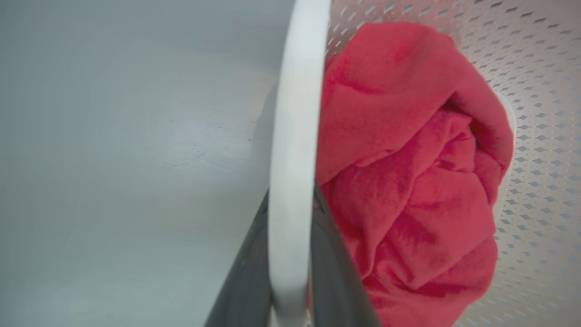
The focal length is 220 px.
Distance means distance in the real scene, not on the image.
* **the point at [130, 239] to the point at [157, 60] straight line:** 16.7 cm
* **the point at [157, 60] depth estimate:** 19.5 cm
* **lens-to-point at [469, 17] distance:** 13.6 cm
